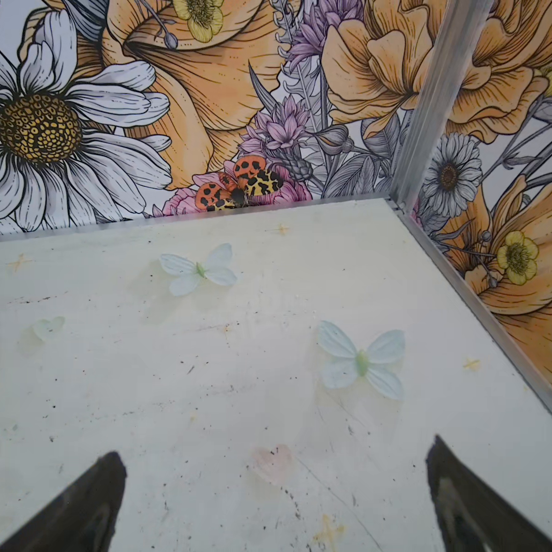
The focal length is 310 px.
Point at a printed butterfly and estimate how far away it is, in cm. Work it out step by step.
Location: (255, 181)
Edges: (195, 203), (268, 170)
Apparent size = √((268 - 195)² + (203 - 170)²) = 80 px
Actual size ≈ 13.7 cm
Distance = focal length × actual size / apparent size = 310 × 13.7 / 80 = 53.1 cm
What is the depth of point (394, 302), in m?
0.400
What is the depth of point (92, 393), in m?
0.314
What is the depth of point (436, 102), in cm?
47.7
